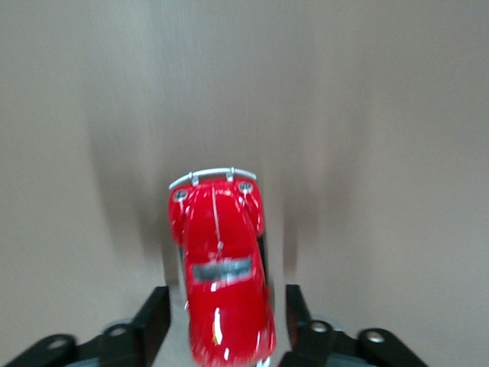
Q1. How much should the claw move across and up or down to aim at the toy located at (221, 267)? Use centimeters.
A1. left: 0.0 and up: 3.1

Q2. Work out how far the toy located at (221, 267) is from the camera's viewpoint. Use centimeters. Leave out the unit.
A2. 12.6

